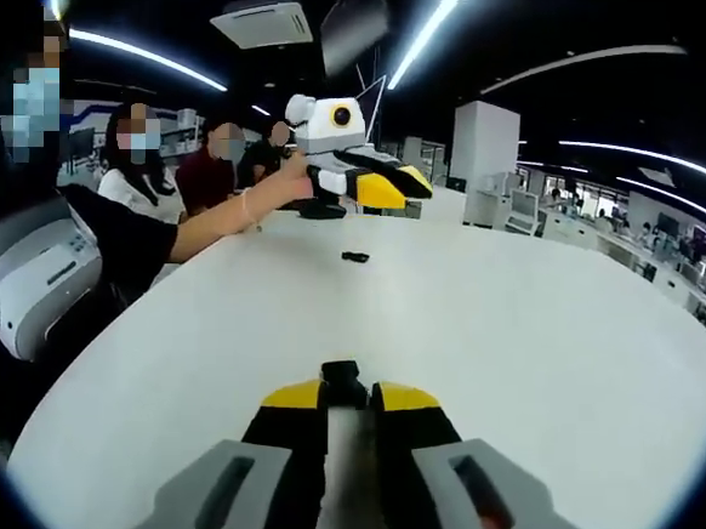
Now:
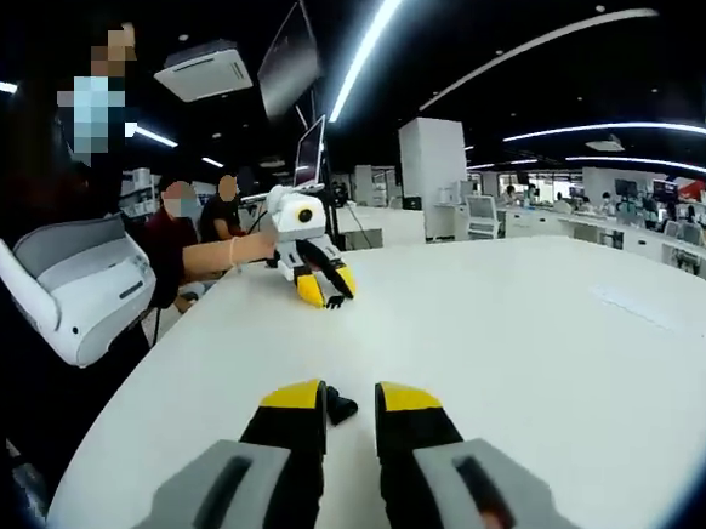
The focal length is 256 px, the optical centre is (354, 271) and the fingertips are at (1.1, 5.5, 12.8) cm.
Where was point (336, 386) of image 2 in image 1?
[352, 358]
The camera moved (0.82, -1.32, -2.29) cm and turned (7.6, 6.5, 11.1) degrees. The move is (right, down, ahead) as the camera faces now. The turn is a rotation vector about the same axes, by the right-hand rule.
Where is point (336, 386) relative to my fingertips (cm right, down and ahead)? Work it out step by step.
Match in image 1: (352, 358)
Lens distortion: too large to triangulate
Depth by eye ≈ 17.2 cm
Right of the camera ≈ -1.3 cm
Down from the camera ≈ 8.3 cm
Offset = (right, down, depth) - fingertips = (-1.3, 8.3, 17.2) - (1.1, 5.5, 12.8) = (-2.4, 2.8, 4.4) cm
Would the fingertips close on that exact spot? no
